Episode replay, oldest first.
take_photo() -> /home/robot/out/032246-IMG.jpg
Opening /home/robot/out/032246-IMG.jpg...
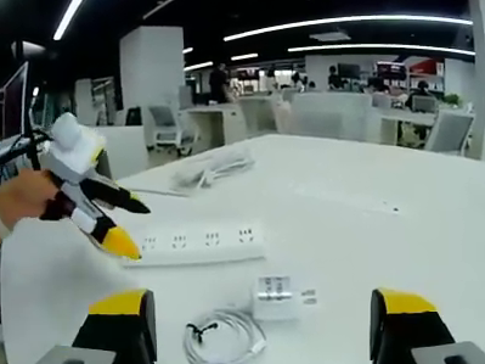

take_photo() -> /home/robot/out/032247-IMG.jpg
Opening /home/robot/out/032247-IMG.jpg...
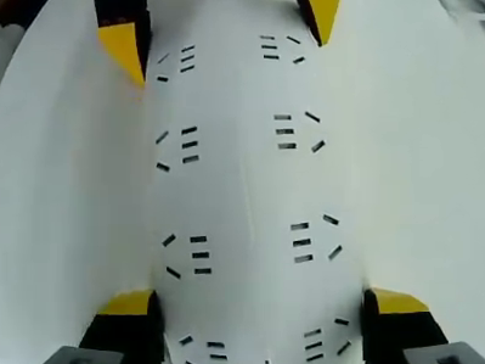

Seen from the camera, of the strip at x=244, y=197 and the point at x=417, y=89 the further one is the point at x=417, y=89.
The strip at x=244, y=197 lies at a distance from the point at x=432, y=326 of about 0.09m.
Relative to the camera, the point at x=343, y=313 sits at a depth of 0.09m.
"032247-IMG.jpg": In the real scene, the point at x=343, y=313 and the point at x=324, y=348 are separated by 0.02m, point to point.
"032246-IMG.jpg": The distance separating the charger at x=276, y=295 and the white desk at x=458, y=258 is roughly 0.27m.
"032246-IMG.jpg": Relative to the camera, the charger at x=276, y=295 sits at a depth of 0.22m.
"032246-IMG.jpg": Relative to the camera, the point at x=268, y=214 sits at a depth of 0.45m.
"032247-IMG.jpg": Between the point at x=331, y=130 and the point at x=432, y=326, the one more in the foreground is the point at x=432, y=326.
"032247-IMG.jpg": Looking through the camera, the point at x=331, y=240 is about 0.10m away.
